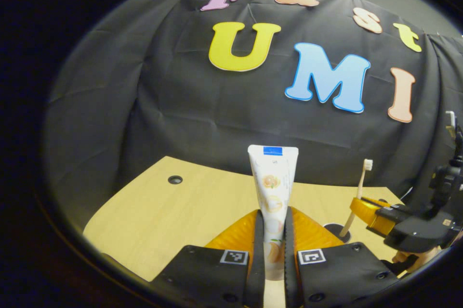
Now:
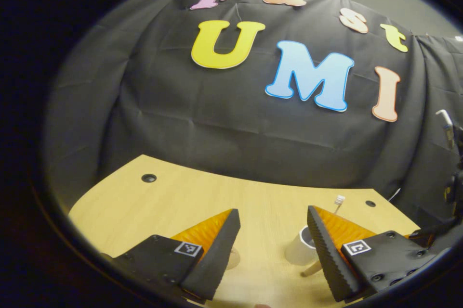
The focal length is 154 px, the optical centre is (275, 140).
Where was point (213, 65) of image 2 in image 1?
[232, 67]
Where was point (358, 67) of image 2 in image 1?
[374, 68]
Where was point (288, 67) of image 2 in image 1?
[306, 70]
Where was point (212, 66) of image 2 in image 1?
[231, 69]
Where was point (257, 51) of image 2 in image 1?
[275, 53]
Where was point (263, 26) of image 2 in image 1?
[279, 28]
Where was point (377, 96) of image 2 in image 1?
[392, 98]
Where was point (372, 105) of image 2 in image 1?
[388, 106]
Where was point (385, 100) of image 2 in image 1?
[400, 101]
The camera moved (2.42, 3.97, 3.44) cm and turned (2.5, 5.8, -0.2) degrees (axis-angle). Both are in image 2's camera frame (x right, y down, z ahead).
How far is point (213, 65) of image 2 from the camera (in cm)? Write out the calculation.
In image 1: (232, 67)
Lens distortion: too large to triangulate
Depth by eye: about 63.5 cm
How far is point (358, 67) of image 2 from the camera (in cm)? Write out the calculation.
In image 1: (374, 68)
Lens distortion: too large to triangulate
Depth by eye: about 69.9 cm
